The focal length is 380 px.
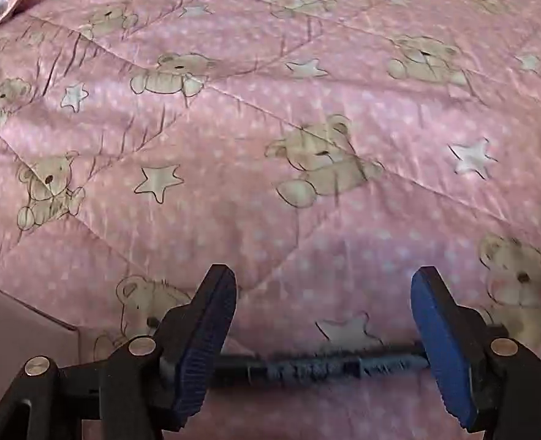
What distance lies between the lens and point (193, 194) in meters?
0.198

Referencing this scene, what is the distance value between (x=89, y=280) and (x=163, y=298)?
1.80 inches

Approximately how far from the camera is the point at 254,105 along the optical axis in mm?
222

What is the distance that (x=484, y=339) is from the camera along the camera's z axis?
76mm

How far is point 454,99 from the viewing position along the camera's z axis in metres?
0.209

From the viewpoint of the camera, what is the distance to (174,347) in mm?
82

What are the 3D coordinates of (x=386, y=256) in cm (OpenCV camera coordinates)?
(5.3, 1.8, 16.8)

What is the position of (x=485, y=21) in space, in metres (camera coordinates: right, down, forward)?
(0.180, -0.167, 0.248)

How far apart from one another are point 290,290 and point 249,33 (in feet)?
0.654

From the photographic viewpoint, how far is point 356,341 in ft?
0.503

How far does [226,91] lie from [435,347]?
7.74 inches

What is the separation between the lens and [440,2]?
0.868 ft

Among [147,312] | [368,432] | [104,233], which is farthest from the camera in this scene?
[104,233]

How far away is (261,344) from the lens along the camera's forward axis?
15.9 centimetres

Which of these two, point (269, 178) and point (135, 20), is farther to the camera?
point (135, 20)

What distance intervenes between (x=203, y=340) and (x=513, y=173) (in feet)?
0.605

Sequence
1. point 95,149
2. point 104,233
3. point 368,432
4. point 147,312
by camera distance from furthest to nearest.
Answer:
point 95,149 → point 104,233 → point 147,312 → point 368,432

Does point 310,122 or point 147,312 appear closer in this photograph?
point 147,312

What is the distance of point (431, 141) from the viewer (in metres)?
0.195

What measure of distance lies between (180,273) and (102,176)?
0.278 feet

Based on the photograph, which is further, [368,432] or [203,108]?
[203,108]

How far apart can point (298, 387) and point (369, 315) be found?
1.73 inches

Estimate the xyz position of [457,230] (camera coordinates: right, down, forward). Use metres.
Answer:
(0.091, 0.007, 0.168)
